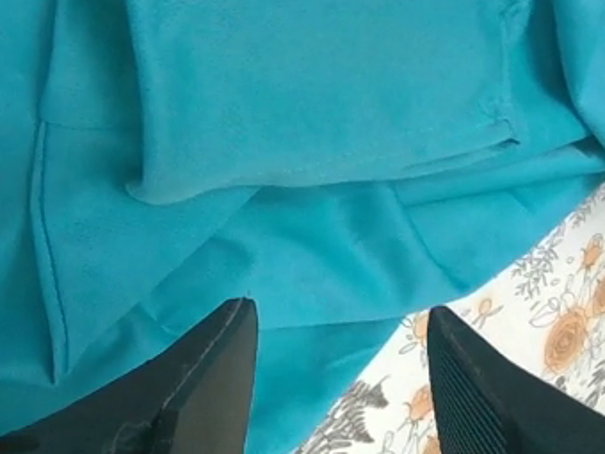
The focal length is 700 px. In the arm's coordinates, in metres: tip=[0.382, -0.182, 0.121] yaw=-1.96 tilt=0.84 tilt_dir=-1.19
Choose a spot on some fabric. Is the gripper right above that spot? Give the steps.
Fabric: pixel (175, 57)
Going straight down, the gripper lands at: (176, 227)
Error right in the picture: about -0.007 m
Error up in the picture: about 0.051 m
Picture right, in the arm's axes = (cos(yaw), sin(yaw)) = (cos(-1.96), sin(-1.96)) = (-0.379, -0.925)
Picture up, in the arm's axes = (-sin(yaw), cos(yaw)) = (0.925, -0.379)
Move = error right * picture right + error up * picture up = -0.007 * (-0.379, -0.925) + 0.051 * (0.925, -0.379) = (0.050, -0.013) m
Goal = tip + move = (0.382, -0.182) + (0.050, -0.013) = (0.432, -0.195) m
Distance to move = sqrt(0.050^2 + (-0.013)^2) = 0.052 m
Lined up (within 0.02 m)? 0.052 >= 0.02, so no
